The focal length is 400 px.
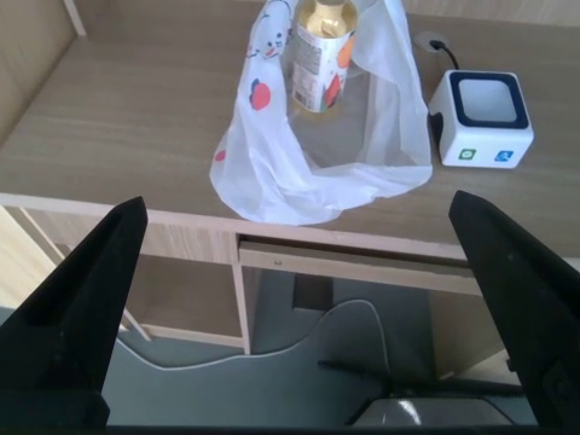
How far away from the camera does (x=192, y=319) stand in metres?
1.008

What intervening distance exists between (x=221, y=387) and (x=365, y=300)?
1.557ft

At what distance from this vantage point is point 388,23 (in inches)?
19.99

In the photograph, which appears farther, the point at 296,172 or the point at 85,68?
the point at 85,68

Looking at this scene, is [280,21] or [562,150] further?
[562,150]

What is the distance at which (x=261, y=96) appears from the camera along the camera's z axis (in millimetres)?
388

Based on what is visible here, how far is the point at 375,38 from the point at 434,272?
31.5 centimetres

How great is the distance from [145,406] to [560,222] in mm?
980

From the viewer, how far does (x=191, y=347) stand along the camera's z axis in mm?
1089

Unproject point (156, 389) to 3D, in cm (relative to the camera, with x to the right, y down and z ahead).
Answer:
(-35.3, 45.5, 102.5)

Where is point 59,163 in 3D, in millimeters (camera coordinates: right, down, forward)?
(-298, -69, 498)

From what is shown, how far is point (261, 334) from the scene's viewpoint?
1116 mm

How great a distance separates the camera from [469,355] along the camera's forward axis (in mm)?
939

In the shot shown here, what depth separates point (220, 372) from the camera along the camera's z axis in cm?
105.7

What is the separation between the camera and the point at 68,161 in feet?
1.640

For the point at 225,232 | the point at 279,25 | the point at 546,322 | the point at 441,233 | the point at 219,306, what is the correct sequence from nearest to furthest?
the point at 546,322
the point at 279,25
the point at 441,233
the point at 225,232
the point at 219,306

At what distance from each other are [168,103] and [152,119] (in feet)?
0.125

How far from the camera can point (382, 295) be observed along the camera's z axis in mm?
1209

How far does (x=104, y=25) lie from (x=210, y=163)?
0.383m

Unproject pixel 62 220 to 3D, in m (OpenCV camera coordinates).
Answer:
(-0.313, 0.004, 0.528)

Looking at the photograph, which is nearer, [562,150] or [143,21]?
[562,150]

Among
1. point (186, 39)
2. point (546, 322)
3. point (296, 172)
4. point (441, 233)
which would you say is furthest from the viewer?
point (186, 39)

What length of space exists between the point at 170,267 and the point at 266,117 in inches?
31.27
